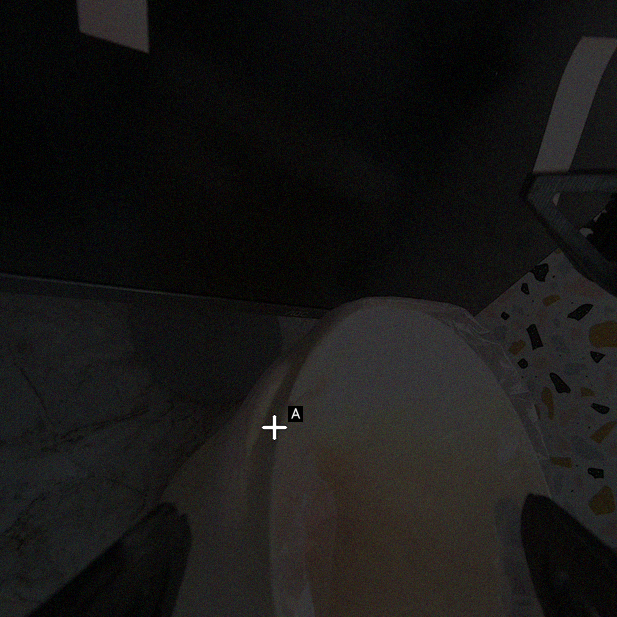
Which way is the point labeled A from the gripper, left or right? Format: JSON {"result": "left"}
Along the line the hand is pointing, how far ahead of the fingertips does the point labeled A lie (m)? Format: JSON {"result_m": 0.055}
